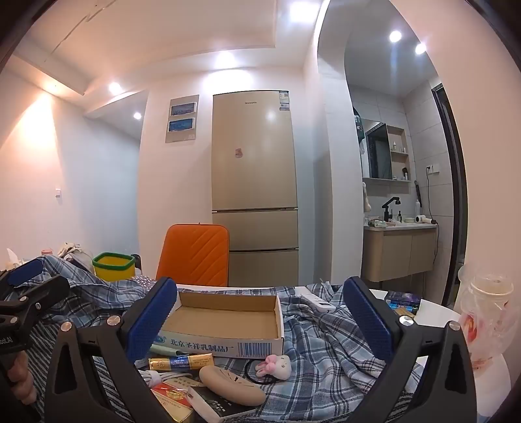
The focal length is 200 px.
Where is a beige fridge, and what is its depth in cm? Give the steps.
Pixel: (254, 181)
Opposite edges: (212, 190), (296, 187)
Apparent size = √((296 − 212)² + (190 − 187)²) = 84 px
Actual size ≈ 51.0 cm
Depth = focal length × actual size / apparent size = 200 × 51.0 / 84 = 121.4 cm
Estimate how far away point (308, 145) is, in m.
1.694
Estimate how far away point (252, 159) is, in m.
1.184
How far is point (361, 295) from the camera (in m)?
0.084
